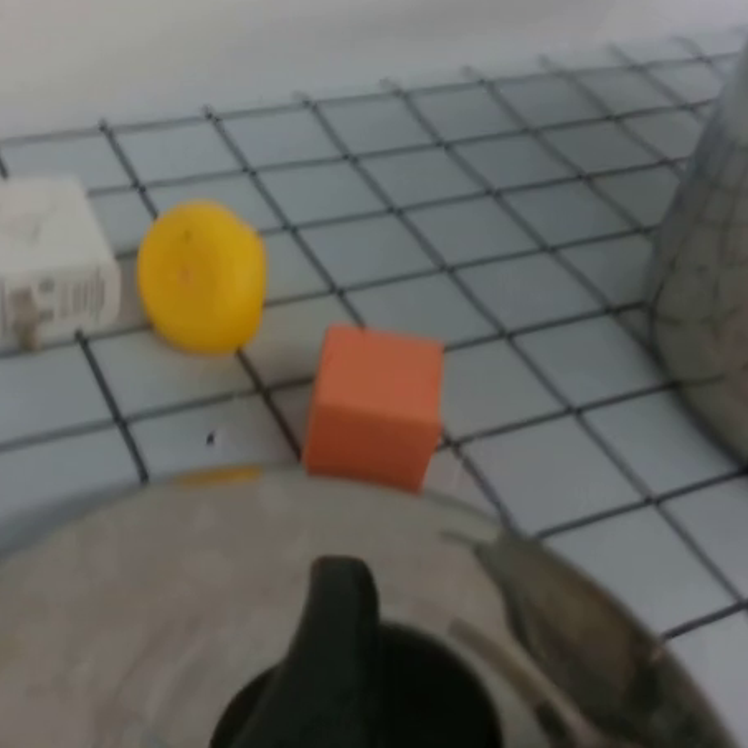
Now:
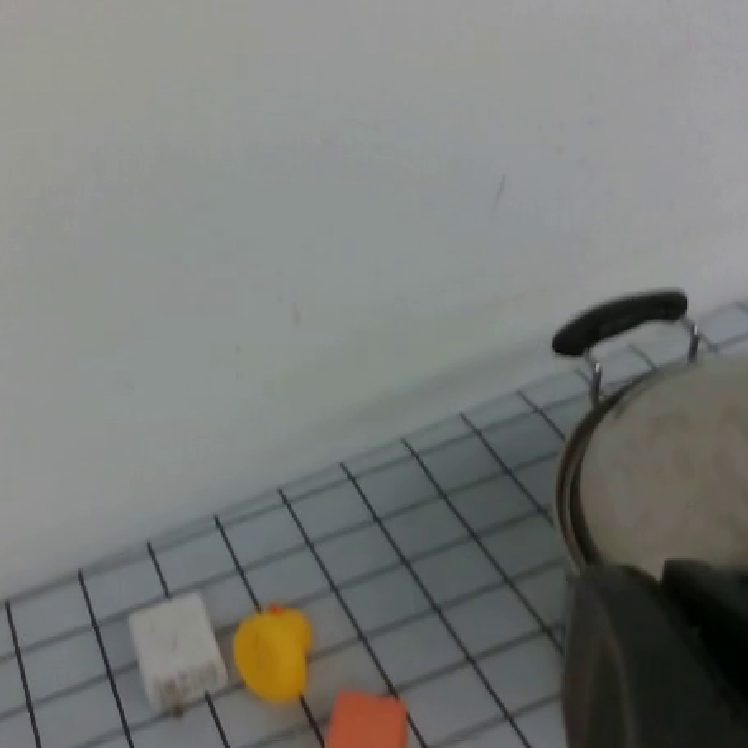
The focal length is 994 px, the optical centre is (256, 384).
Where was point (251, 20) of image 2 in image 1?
out of view
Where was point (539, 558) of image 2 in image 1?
[588, 229]
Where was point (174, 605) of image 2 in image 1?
[35, 185]
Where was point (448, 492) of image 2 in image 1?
[451, 142]
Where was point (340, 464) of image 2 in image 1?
[294, 91]
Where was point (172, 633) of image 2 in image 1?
[31, 221]
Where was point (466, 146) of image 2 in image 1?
out of view
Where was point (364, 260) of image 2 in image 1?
out of view
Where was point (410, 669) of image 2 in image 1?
[413, 336]
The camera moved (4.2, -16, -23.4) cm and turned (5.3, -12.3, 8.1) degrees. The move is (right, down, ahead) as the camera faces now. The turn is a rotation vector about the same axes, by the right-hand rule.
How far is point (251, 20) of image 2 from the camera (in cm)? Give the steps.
In image 1: out of view, so can't triangulate
Depth by eye ≈ 49.0 cm
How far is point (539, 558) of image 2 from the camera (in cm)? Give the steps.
In image 1: (588, 229)
Lens distortion: small
With the camera's turn undone = (588, 229) rotated by (-5.3, 12.3, -8.1) degrees = (819, 246)
Parallax in y = 246 − 558 = -312 px
Pixels from centre = 246 − 384 = -138 px
Depth = (focal length × move down − pixels from centre × move ahead) ÷ parallax = (994 × (-16) − (-138) × (-23.4)) ÷ (-312) = (-15904 − 3229.2) ÷ (-312) = -19133.2 ÷ (-312) = 61.3 cm
